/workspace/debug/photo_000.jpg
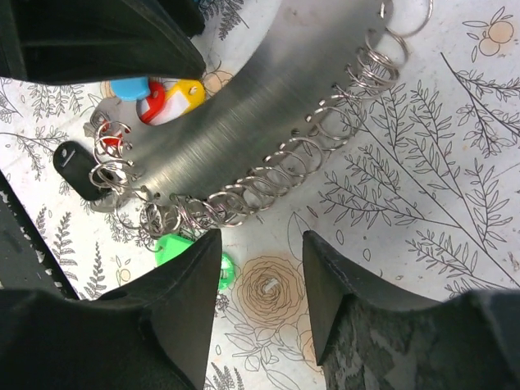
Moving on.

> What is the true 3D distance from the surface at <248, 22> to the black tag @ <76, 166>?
0.13m
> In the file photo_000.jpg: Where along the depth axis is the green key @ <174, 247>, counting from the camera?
0.18m
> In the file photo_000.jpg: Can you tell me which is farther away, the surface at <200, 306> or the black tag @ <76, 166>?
the black tag @ <76, 166>
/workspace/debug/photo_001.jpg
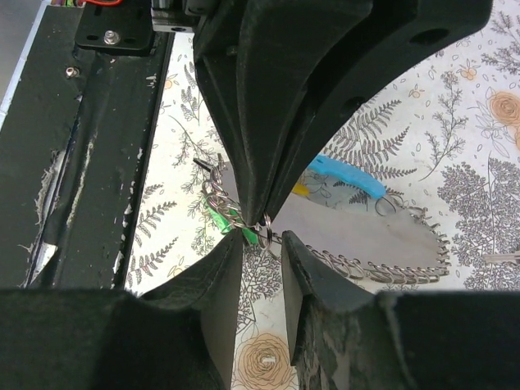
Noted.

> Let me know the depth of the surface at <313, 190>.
0.27m
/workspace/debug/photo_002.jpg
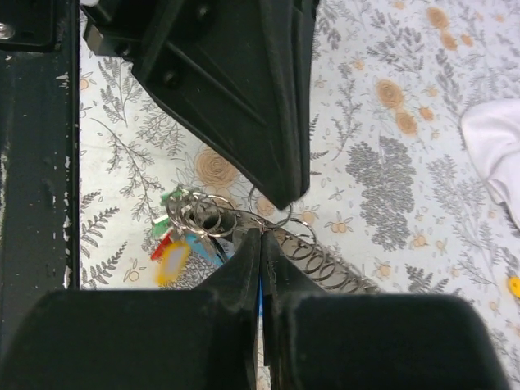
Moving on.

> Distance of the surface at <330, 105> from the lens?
0.35m
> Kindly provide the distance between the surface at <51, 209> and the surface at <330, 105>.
0.28m
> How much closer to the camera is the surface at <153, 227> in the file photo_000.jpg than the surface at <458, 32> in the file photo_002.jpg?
0.27m
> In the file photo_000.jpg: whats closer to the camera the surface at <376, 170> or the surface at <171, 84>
the surface at <376, 170>
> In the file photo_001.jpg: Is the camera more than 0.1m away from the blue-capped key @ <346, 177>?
yes
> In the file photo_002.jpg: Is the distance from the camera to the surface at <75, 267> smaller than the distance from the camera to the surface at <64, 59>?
yes
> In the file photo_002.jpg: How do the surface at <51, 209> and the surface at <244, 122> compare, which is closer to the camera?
the surface at <244, 122>
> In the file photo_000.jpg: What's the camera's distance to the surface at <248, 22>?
0.17m
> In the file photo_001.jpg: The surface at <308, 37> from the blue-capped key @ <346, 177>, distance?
0.20m
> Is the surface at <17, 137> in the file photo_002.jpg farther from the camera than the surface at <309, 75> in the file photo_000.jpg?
yes
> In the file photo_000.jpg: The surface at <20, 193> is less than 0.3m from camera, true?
yes
